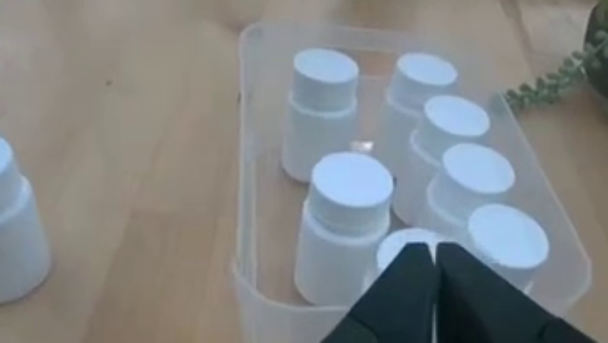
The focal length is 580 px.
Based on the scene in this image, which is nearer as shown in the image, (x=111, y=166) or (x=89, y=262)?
(x=89, y=262)

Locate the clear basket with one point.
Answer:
[258,276]

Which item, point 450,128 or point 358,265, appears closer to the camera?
point 358,265

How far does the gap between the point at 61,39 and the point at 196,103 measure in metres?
0.123

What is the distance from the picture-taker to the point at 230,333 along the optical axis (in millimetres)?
269

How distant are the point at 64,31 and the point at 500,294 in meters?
0.444

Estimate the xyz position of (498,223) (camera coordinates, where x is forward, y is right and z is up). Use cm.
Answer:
(23.3, 8.2, -2.2)

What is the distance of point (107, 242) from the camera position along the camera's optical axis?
305 millimetres

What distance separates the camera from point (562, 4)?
608 millimetres

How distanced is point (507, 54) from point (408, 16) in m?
0.101

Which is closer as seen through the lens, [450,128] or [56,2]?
[450,128]

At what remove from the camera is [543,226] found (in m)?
0.244

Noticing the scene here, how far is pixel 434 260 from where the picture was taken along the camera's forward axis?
9.4 centimetres

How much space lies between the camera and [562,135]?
0.419 meters

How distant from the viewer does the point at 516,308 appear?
73 mm

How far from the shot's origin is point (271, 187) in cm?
34.7

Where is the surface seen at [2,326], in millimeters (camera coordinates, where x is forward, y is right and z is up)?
(264, -129, -67)

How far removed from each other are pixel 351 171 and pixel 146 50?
0.826ft
